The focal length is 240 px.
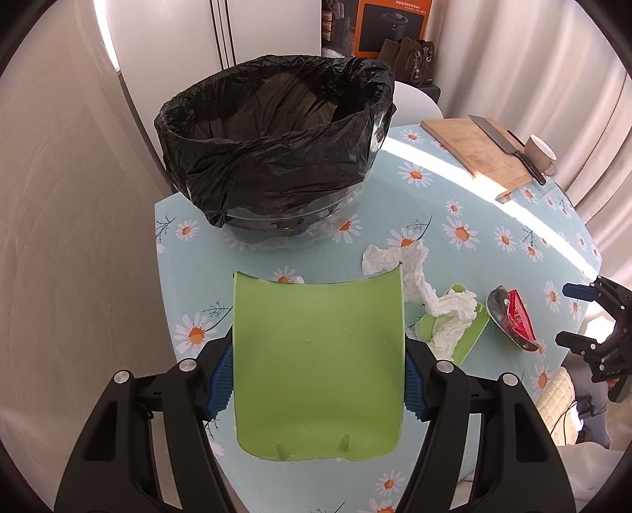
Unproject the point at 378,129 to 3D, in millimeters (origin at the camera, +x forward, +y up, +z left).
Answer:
(199, 119, -58)

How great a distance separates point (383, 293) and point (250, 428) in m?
0.080

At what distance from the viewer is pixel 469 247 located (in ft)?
1.067

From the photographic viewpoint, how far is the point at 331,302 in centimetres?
9.7

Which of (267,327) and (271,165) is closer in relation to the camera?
(267,327)

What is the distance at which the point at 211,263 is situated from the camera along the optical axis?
12.19 inches

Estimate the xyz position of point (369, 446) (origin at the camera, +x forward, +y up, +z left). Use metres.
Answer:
(0.079, -0.081, -0.023)

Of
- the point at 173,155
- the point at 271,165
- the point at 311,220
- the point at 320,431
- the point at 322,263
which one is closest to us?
the point at 320,431

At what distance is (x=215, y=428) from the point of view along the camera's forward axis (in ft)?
0.688

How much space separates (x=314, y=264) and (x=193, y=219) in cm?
20.4

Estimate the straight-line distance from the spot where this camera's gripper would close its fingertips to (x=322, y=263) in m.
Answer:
0.183

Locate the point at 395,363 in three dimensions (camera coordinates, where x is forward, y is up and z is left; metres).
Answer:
(0.086, -0.042, -0.032)

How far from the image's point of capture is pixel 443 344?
9.36 inches

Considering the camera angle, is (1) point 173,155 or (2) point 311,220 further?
(2) point 311,220

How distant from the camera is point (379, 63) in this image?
209 millimetres

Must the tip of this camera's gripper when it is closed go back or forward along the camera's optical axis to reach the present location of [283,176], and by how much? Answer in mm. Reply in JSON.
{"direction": "forward", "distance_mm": 40}

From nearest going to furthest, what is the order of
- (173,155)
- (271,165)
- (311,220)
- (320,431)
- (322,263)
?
(320,431) < (271,165) < (173,155) < (311,220) < (322,263)

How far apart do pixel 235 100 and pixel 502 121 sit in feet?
3.651

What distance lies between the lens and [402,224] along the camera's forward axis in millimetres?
342

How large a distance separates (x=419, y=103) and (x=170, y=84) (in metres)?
1.070

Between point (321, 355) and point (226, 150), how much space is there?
14.7 cm

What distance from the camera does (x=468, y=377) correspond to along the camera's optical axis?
0.064 metres

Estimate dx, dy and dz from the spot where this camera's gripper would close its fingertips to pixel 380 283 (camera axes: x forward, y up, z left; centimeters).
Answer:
(-3.1, 2.3, -2.7)

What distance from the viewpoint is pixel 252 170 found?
0.161 meters

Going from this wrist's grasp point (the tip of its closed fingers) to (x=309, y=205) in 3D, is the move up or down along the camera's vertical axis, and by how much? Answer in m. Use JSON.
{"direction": "up", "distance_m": 0.082}

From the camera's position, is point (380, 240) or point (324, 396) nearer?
point (324, 396)

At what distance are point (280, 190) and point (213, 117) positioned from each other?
21.6cm
